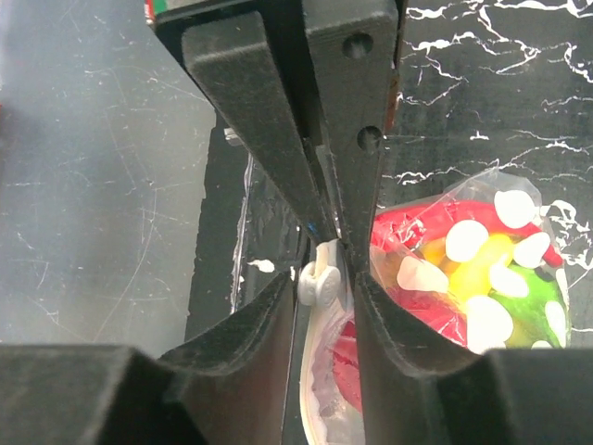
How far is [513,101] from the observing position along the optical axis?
35.3 cm

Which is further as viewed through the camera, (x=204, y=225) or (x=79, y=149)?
(x=79, y=149)

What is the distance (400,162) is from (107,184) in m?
0.355

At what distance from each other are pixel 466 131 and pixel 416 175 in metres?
0.061

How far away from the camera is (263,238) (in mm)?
429

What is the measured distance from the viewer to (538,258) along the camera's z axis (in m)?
0.234

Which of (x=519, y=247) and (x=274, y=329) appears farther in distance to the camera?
(x=519, y=247)

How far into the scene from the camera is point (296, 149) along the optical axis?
0.128 m

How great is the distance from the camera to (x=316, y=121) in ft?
0.425

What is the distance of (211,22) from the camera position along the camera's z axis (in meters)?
0.101

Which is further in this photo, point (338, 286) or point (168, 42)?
point (338, 286)

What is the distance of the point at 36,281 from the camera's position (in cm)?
53.3

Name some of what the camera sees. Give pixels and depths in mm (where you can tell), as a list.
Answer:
- red chili (453, 213)
- slider (319, 278): 151 mm

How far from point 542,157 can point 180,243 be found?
37.8 centimetres

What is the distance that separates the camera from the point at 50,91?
56.0 centimetres

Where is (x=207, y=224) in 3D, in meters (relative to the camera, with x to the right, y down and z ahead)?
(-0.098, 0.003, 0.452)

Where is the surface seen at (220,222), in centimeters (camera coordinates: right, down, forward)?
(-8.2, 0.0, 44.7)

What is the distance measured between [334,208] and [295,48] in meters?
0.057
